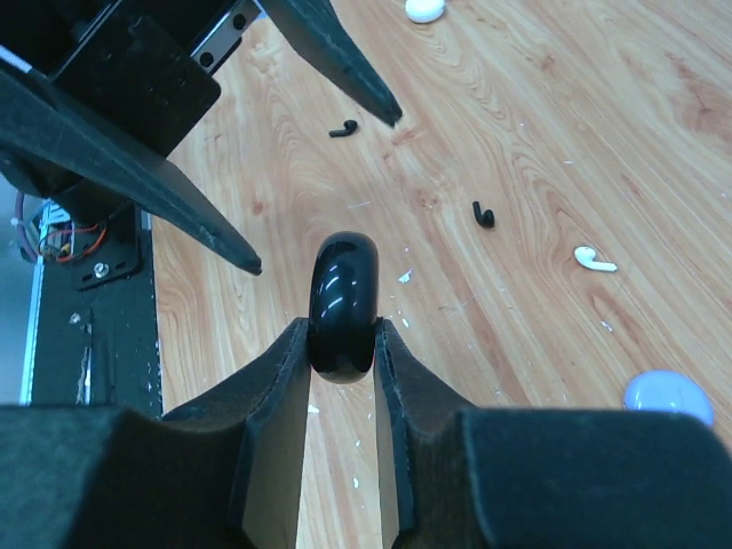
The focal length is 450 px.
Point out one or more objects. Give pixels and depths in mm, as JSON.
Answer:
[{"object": "glossy black round charging case", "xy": [342, 300], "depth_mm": 126}, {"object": "white earbud", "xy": [588, 257], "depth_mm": 357}]

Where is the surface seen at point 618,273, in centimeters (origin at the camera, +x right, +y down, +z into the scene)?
(20.4, 0.2, 35.2)

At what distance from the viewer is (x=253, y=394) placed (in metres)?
0.08

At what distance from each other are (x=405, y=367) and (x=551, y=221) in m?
0.33

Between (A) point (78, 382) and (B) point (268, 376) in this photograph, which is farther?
(A) point (78, 382)

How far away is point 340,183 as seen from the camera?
45.1 cm

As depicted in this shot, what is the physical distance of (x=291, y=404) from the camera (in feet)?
0.33

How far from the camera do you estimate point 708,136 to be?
0.40m

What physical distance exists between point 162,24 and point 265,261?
0.874 feet

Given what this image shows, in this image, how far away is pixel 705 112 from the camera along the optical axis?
416mm

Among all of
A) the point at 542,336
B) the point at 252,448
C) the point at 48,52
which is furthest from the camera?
the point at 542,336

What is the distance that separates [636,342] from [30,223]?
0.61 meters

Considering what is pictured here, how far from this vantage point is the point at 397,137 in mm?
469

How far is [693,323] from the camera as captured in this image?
32.3cm

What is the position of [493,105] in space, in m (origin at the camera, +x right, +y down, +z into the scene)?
(0.138, -0.175, 0.469)

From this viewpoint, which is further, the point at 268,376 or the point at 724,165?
the point at 724,165

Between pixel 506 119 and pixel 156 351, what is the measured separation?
0.41 meters

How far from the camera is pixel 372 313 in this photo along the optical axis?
131 millimetres
